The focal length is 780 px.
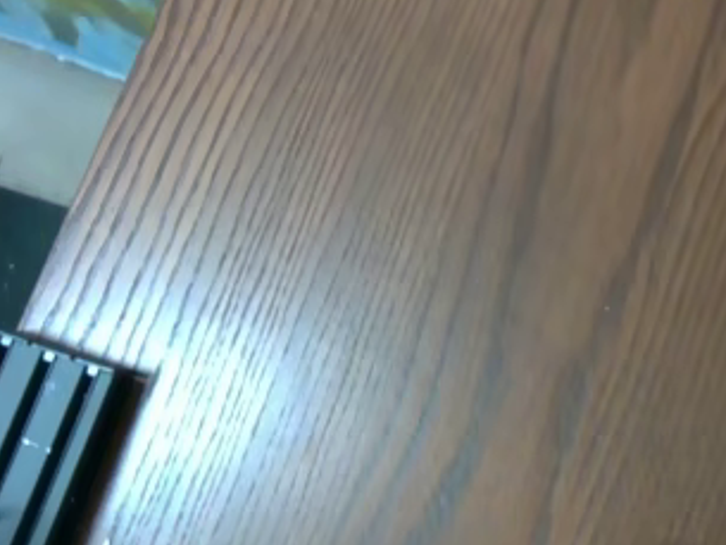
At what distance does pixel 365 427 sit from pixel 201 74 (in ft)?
0.63

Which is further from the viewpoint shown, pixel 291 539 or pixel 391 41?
pixel 391 41

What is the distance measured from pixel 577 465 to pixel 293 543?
0.439ft

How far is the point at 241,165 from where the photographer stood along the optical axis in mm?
397

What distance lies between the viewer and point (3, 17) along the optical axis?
1.22 m

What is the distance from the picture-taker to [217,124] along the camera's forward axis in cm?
40.3

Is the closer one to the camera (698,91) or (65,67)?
(698,91)

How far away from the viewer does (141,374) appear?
384 mm

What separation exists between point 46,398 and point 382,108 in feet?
0.66

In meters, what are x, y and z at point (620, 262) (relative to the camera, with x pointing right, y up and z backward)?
(0.123, 0.005, -0.356)

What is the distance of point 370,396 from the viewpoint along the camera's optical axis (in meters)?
0.36

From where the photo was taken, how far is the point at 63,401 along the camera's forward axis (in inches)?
14.43

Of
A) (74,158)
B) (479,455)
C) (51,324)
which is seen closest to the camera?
(479,455)

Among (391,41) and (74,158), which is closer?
(391,41)

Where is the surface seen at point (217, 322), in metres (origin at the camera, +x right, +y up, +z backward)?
(-0.065, -0.024, -0.383)

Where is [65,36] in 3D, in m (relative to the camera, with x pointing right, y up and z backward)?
(-0.396, 0.320, -1.192)

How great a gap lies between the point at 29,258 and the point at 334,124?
3.147 feet

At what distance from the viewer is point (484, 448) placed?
1.146 feet

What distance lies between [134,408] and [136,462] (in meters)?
0.03

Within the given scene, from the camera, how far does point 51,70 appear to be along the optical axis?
4.286 feet

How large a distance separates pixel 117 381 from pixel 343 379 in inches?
3.90

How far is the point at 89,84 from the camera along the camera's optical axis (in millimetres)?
1292

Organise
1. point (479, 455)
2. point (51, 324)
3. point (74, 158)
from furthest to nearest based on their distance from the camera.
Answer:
point (74, 158)
point (51, 324)
point (479, 455)
